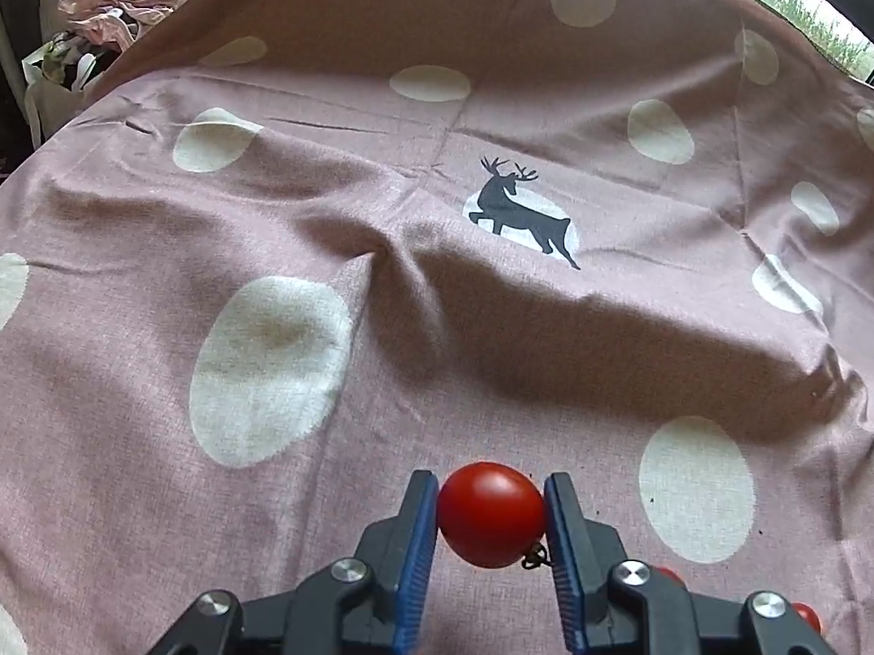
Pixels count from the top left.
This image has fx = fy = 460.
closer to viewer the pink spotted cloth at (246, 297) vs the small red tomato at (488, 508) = the small red tomato
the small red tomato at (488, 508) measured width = 1.1 inches
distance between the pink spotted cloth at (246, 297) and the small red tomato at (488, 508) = 4.4 inches
